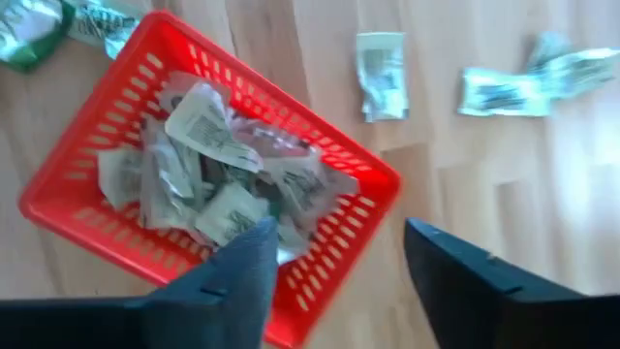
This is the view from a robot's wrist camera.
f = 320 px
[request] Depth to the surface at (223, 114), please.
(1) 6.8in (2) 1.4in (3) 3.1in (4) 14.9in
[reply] (1) 6.8in
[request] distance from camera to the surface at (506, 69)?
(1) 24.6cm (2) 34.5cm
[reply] (1) 24.6cm
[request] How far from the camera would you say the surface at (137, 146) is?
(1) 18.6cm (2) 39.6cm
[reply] (1) 18.6cm
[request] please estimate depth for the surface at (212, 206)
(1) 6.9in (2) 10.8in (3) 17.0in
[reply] (1) 6.9in
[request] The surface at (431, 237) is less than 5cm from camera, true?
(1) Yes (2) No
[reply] (2) No
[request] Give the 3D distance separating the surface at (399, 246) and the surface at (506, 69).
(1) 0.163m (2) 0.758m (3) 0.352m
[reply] (1) 0.163m
